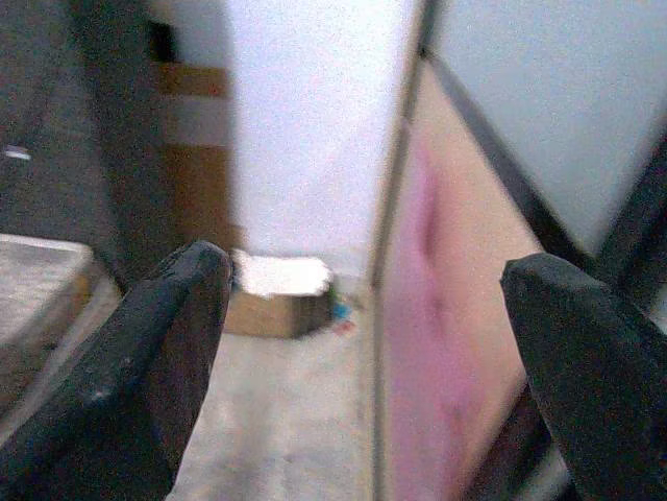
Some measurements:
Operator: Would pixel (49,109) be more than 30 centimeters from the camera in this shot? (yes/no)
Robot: yes
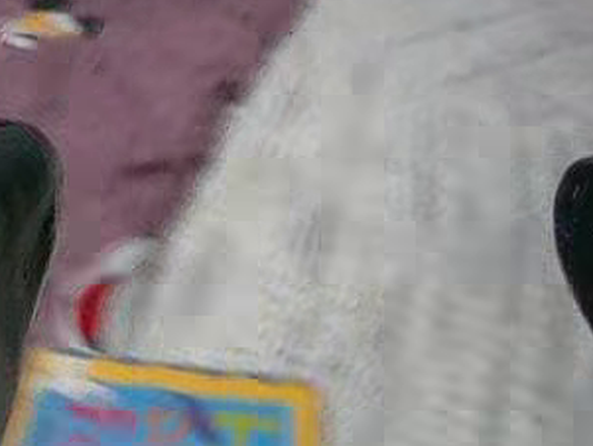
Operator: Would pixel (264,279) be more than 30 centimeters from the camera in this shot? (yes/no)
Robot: yes
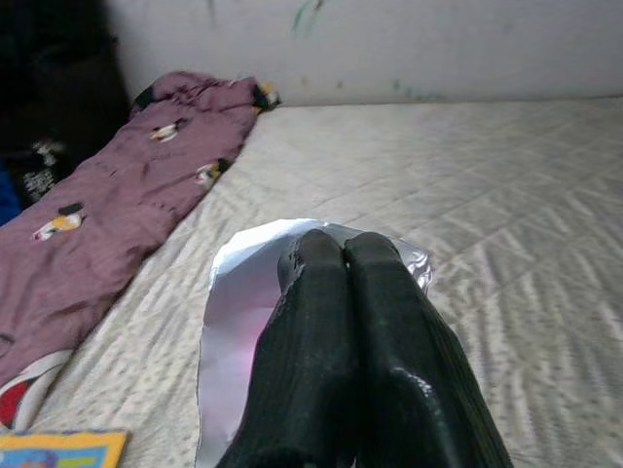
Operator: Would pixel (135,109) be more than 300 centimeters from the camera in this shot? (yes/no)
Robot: no
